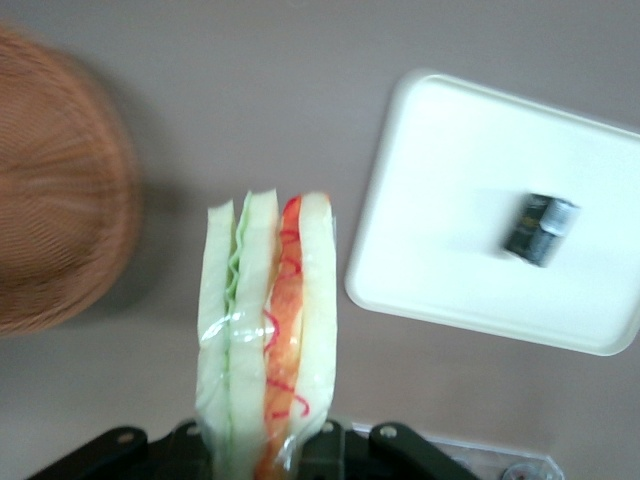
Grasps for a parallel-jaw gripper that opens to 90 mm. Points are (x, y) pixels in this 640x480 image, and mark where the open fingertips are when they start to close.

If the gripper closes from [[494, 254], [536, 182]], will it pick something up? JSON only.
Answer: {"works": false, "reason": "slips"}

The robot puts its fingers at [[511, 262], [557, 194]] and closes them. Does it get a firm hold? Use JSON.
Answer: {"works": true}

